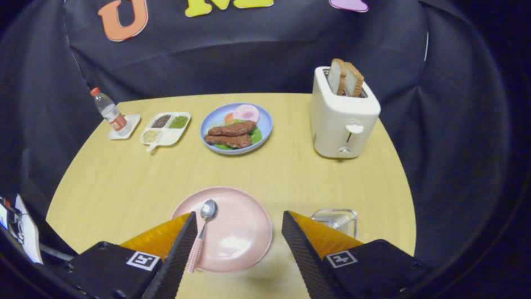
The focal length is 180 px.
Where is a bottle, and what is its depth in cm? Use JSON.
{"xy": [105, 104], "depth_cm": 46.7}
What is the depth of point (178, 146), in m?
0.488
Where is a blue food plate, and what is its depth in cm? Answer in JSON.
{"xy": [214, 118], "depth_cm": 53.5}
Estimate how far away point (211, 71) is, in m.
0.703
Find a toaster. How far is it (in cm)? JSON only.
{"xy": [344, 115], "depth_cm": 29.9}
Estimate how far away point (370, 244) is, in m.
0.063
